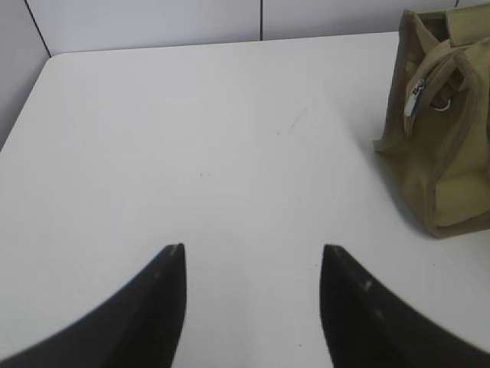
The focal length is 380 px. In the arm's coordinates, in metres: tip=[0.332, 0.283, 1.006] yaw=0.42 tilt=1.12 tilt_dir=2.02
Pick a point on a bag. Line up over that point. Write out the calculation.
Bag: at (452, 153)
Where the gripper would land: below the image
Offset right in the image ≈ 0.173 m
Offset up in the image ≈ 0.184 m
Image right, in the arm's axes = (cos(yaw), sin(yaw)) = (cos(0.42), sin(0.42)) = (0.913, 0.408)
Image up, in the arm's axes = (-sin(yaw), cos(yaw)) = (-0.408, 0.913)
Move = offset right * image right + offset up * image up = 0.173 * (0.913, 0.408) + 0.184 * (-0.408, 0.913) = (0.083, 0.239) m
Goal = tip + move = (0.332, 0.283) + (0.083, 0.239) = (0.415, 0.522) m
Length of the move = sqrt(0.083^2 + 0.239^2) = 0.253 m
Already lined up (within 0.02 m)? 0.253 >= 0.02, so no
